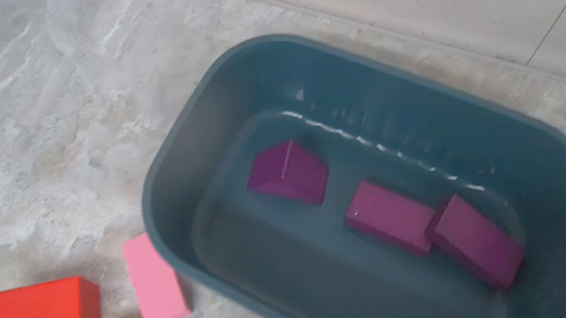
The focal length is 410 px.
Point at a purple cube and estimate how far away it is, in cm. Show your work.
Pixel: (291, 174)
Edge pixels: (253, 161), (327, 177)
Size in the image = sqrt((327 - 253)^2 + (177 - 161)^2) = 76 px
True size ≈ 5.6 cm
Distance = focal length * true size / size in the image = 410 * 5.6 / 76 = 30.2 cm
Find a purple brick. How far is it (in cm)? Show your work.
Pixel: (460, 232)
Edge pixels: (436, 212), (516, 272)
Size in the image = sqrt((516 - 436)^2 + (272 - 212)^2) = 100 px
True size ≈ 6.2 cm
Distance = focal length * true size / size in the image = 410 * 6.2 / 100 = 25.4 cm
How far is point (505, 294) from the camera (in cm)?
26.8
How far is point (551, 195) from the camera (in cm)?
25.5
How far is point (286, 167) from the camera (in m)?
0.282
